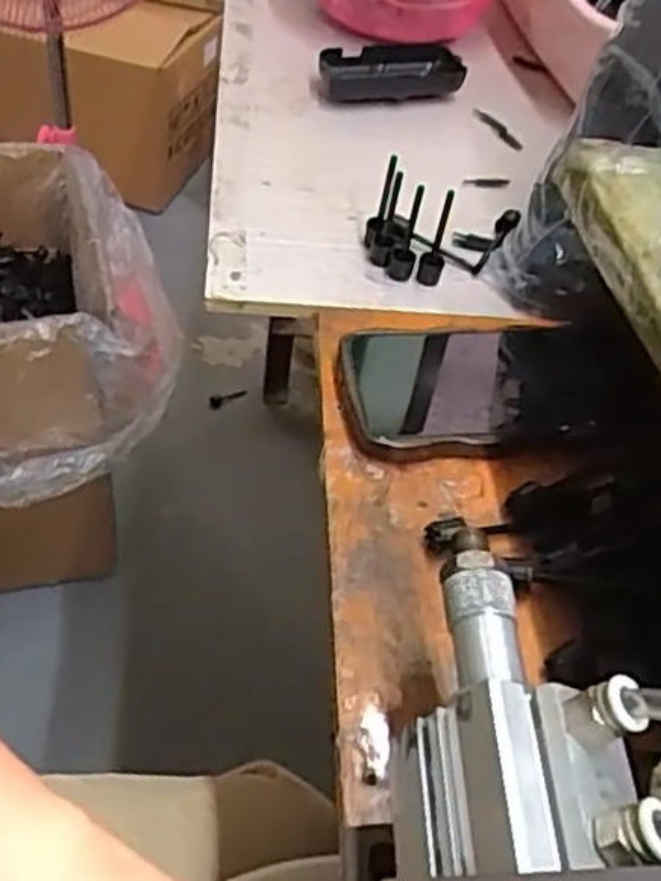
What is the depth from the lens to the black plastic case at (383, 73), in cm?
70.4
